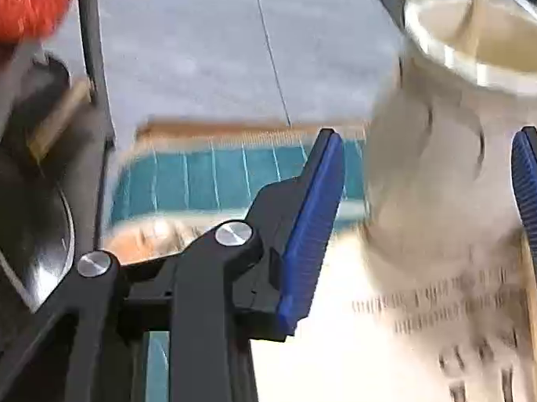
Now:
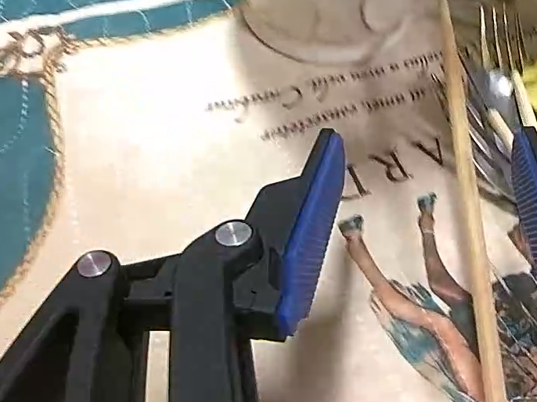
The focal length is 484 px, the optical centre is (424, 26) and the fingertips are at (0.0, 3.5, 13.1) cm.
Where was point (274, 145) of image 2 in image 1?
[400, 335]
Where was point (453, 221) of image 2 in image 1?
[525, 383]
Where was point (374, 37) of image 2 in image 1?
[472, 260]
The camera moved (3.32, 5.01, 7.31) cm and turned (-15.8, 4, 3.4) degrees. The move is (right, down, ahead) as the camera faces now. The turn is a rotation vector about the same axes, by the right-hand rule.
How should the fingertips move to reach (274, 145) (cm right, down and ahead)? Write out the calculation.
In image 1: (400, 335)
Lens distortion: too large to triangulate
Depth by eye ≈ 15.8 cm
Right of the camera ≈ -5.2 cm
Down from the camera ≈ 4.1 cm
From the fingertips = (right, down, depth) - fingertips = (-5.2, 4.1, 15.8) - (0.0, 3.5, 13.1) = (-5.2, 0.6, 2.7) cm
Between the fingers? no
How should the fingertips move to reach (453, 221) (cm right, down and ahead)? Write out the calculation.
In image 1: (525, 383)
Lens distortion: too large to triangulate
Depth by eye ≈ 15.3 cm
Right of the camera ≈ 1.0 cm
Down from the camera ≈ 6.6 cm
From the fingertips = (right, down, depth) - fingertips = (1.0, 6.6, 15.3) - (0.0, 3.5, 13.1) = (1.0, 3.1, 2.2) cm
Between the fingers? no
